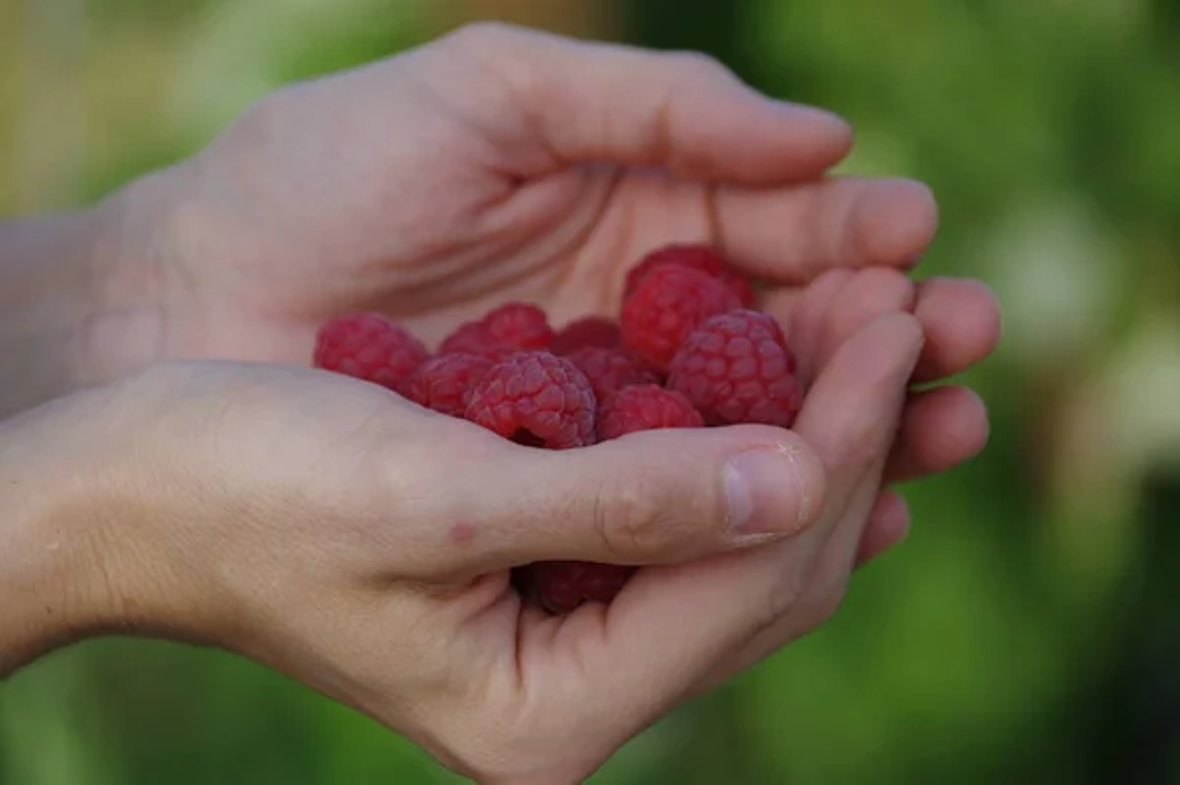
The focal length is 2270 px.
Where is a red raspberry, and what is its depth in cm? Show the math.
Pixel: (738, 370)
Opposite edges: (681, 347), (801, 398)
Size in pixels = √((801 − 681)² + (398 − 347)²) = 130 px
True size ≈ 2.1 cm
Distance from the camera = focal length × true size ÷ size in pixels = 2270 × 2.1 ÷ 130 = 36.7 cm
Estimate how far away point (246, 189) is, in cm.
43.1
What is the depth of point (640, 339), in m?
0.396
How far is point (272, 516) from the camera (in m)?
0.336
